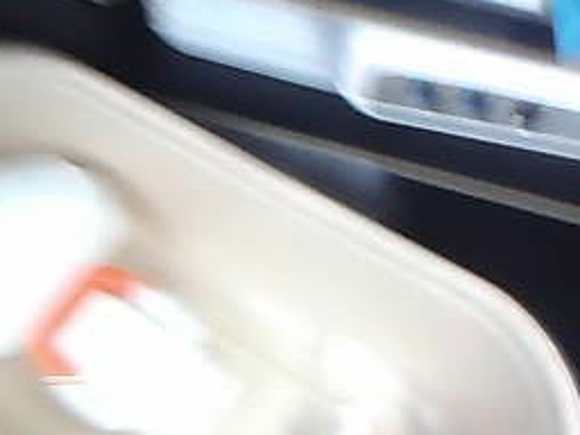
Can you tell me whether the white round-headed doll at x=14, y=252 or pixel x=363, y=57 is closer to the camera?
pixel x=363, y=57
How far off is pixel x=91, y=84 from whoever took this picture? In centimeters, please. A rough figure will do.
26 centimeters
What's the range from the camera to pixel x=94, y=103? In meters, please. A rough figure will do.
0.26 meters
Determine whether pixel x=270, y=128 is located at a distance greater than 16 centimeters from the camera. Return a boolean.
true
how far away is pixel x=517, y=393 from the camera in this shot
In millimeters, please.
262 millimeters
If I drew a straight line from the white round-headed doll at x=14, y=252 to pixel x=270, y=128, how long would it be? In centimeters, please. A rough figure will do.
7 centimeters
